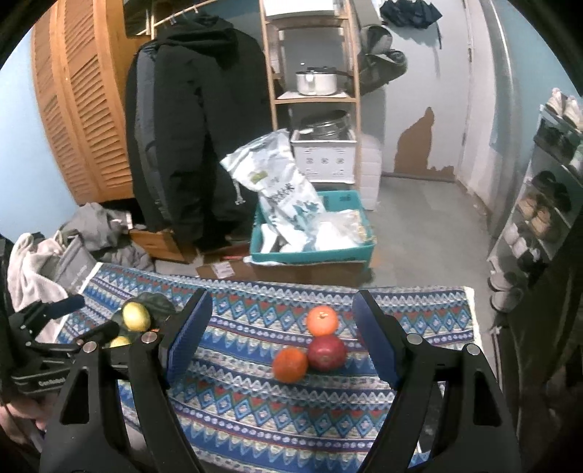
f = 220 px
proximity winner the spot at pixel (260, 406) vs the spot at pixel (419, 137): spot at pixel (260, 406)
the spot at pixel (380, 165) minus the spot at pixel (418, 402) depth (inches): 39.6
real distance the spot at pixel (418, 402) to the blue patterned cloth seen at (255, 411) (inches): 15.1
